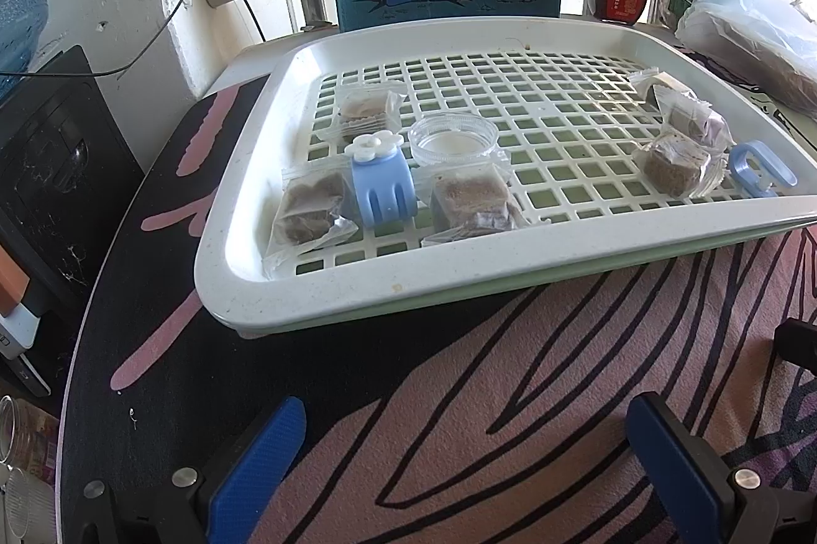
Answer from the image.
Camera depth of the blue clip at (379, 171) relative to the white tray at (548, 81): closer.
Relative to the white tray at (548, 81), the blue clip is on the left in the image.
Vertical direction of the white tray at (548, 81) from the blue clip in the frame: up
